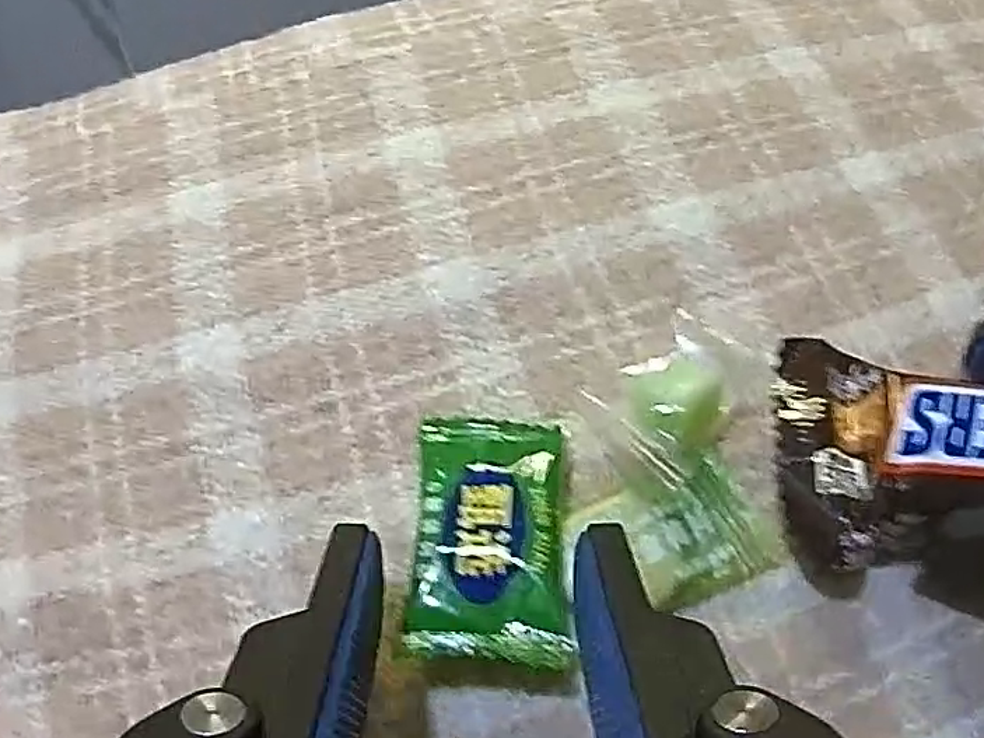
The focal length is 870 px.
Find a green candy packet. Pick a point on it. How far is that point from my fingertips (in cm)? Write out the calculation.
Where the fingertips would meet: at (475, 552), depth ≈ 13.1 cm
Green candy packet: at (489, 548), depth ≈ 13.0 cm
Forward = object depth − fingertip depth = 13.0 − 13.1 = -0.1 cm
Right of the fingertips ≈ 0.2 cm
Down from the fingertips ≈ -0.1 cm
Total distance = √(forward² + right² + down²) = √((-0.1)² + 0.2² + (-0.1)²) = 0.2 cm
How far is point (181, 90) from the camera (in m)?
0.213
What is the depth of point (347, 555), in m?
0.111
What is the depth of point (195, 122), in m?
0.206
